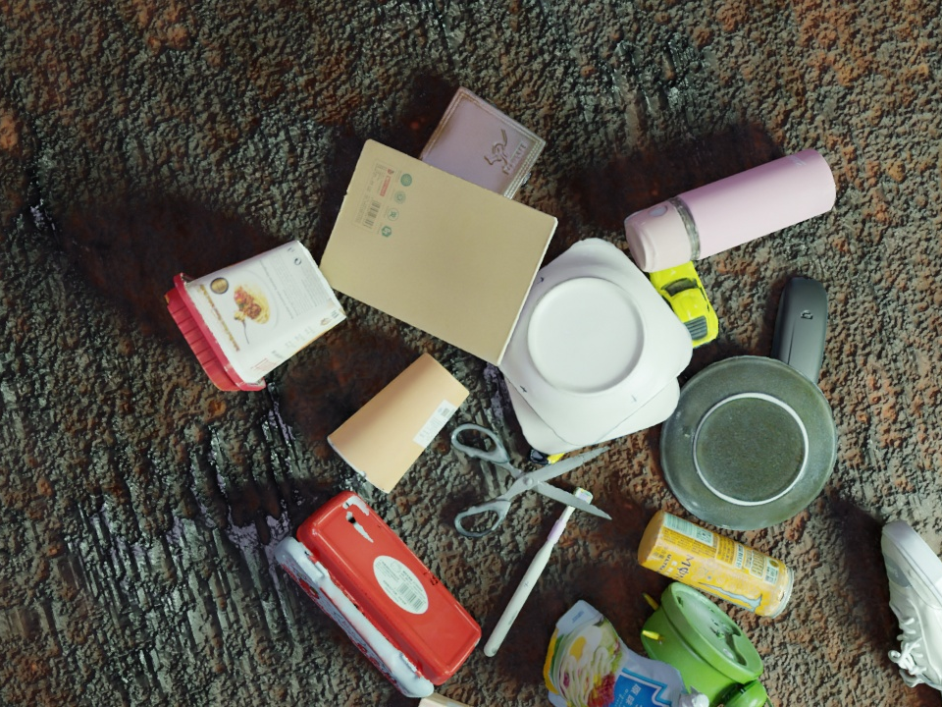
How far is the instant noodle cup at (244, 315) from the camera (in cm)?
82.5
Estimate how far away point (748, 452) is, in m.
0.880
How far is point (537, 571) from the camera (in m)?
0.883
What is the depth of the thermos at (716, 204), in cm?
87.7
